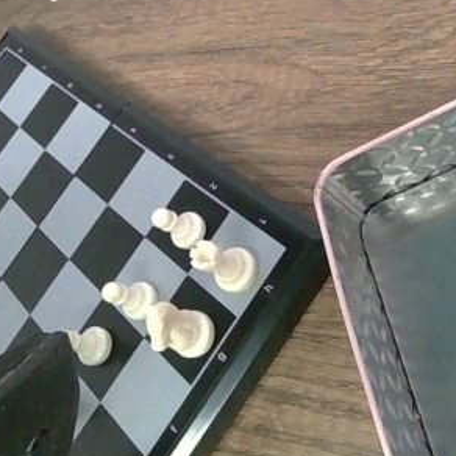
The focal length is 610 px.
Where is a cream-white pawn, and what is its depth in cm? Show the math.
Position in the image: (183, 331)
Endpoints: (175, 351), (184, 310)
Apparent size = sqrt((184 - 175)^2 + (351 - 310)^2) = 42 px
Actual size: about 1.6 cm
Depth = focal length * actual size / apparent size = 610 * 1.6 / 42 = 23.2 cm
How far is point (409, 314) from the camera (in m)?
0.22
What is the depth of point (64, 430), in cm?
9.0
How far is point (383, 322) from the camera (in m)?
0.22
